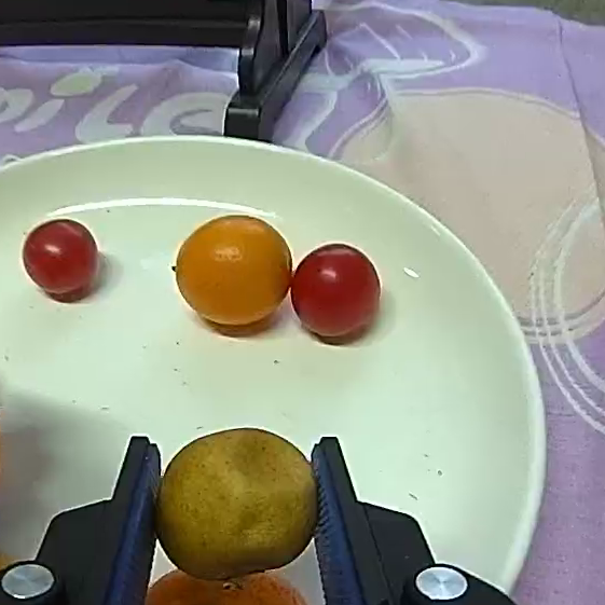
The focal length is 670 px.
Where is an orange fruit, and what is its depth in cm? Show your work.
Location: (234, 262)
Edges: (195, 310), (276, 229)
Span in the image = sqrt((276 - 195)**2 + (310 - 229)**2) = 115 px
Physical span ~ 3.7 cm
Distance = focal length * physical span / span in the image = 670 * 3.7 / 115 = 21.6 cm
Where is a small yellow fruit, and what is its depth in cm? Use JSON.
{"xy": [234, 510], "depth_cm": 10.0}
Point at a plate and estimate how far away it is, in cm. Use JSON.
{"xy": [432, 403], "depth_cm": 19.4}
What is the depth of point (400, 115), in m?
0.31
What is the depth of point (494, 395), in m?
0.18
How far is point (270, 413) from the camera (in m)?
0.20
